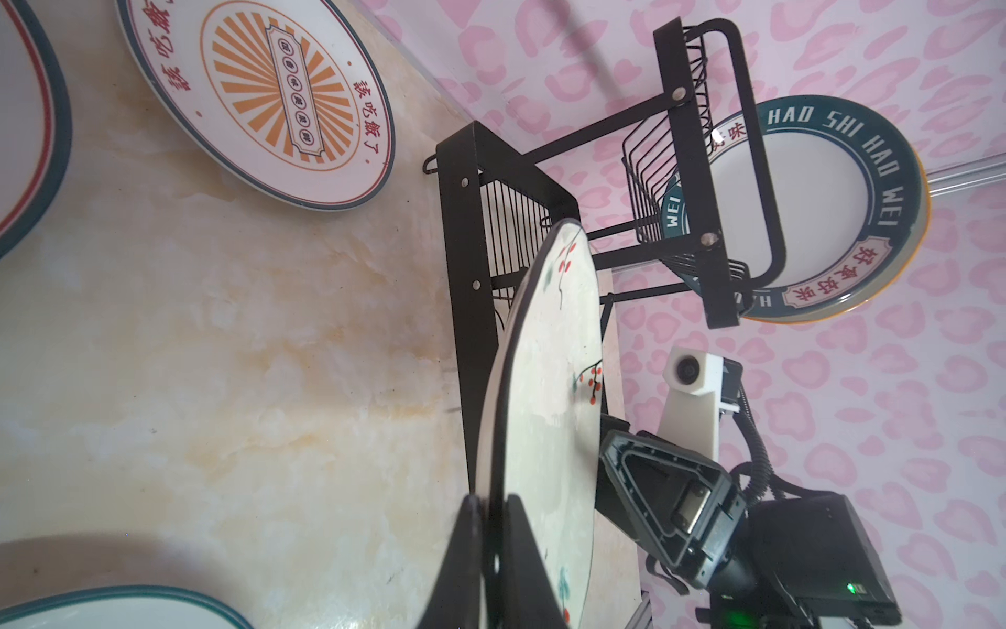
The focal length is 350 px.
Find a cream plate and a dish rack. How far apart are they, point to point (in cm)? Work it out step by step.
Cream plate: at (263, 77), depth ≈ 24.9 cm
Dish rack: at (504, 202), depth ≈ 48.6 cm
Difference in the image plane ≈ 18.1 cm
Depth difference = 48.6 − 24.9 = 23.7 cm
Distance = √(difference in the image plane² + depth difference²) = √(18.1² + 23.7²) = 29.8 cm
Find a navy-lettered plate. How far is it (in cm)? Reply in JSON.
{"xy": [843, 162], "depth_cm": 33.2}
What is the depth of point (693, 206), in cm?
23.3
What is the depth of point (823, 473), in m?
0.672
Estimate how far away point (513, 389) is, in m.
0.113
